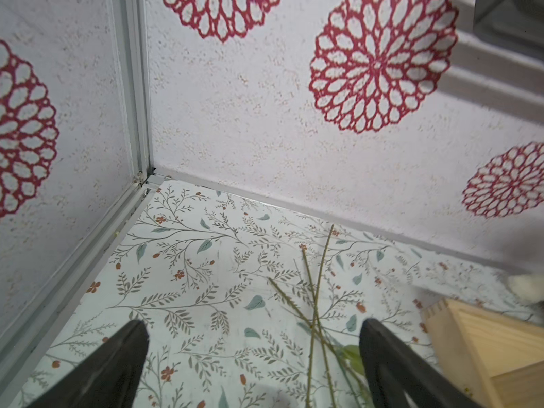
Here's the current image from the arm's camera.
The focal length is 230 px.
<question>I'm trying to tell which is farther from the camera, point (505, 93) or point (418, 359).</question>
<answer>Measured from the camera, the farther of point (505, 93) and point (418, 359) is point (505, 93).</answer>
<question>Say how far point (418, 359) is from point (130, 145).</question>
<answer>The distance from point (418, 359) to point (130, 145) is 50.0 cm.</answer>
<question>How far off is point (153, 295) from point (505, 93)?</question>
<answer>Measured point to point, point (505, 93) and point (153, 295) are 58.9 cm apart.</answer>
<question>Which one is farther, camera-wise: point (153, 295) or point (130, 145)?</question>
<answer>Of point (153, 295) and point (130, 145), the more distant from the viewpoint is point (130, 145).</answer>
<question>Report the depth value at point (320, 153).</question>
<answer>The camera sees point (320, 153) at a depth of 45.5 cm.</answer>
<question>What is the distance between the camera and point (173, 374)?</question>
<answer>The distance from the camera to point (173, 374) is 24.4 cm.</answer>
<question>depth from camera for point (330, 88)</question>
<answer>In this image, the depth of point (330, 88) is roughly 38.3 cm.</answer>
